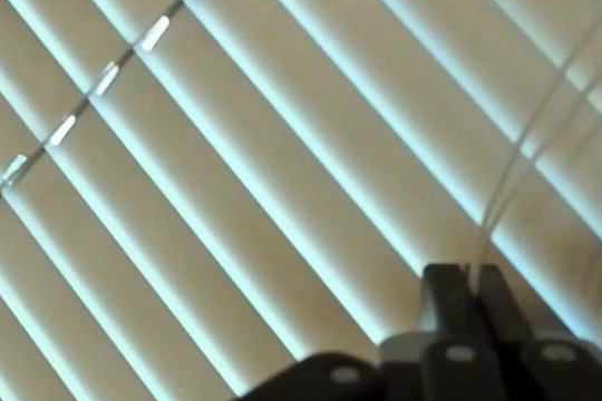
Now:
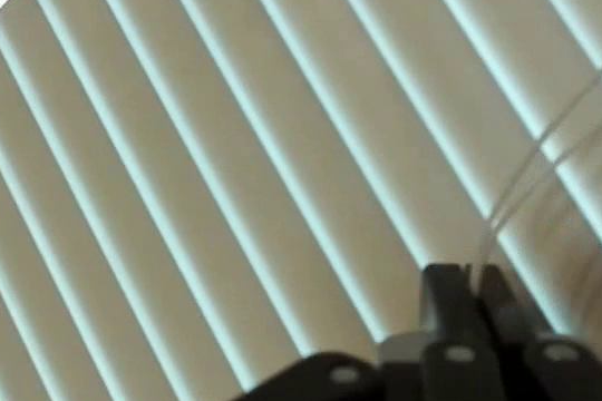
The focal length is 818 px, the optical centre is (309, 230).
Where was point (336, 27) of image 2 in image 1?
out of view
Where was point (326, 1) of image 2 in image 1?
[118, 378]
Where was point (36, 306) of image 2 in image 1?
out of view
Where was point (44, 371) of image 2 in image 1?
out of view
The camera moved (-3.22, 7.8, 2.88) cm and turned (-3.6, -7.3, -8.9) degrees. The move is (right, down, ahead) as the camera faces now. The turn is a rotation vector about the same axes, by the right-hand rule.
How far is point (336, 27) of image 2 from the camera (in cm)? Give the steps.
Match in image 1: out of view, so can't triangulate
Estimated depth ≈ 20.4 cm
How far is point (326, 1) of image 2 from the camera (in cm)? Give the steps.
Match in image 1: (118, 378)
Lens distortion: small
Without the rotation = (118, 378) rotated by (3.6, 7.3, 8.9) degrees = (210, 301)
Disparity in y = 301 - 1 = 300 px
Pixels from centre = 301 - 230 = 71 px
Depth = (focal length × move down - pixels from centre × move ahead) / disparity = (818 × 7.8 - 71 × 2.88) / 300 = (6380.4 - 204.48) / 300 = 6175.92 / 300 = 20.6 cm
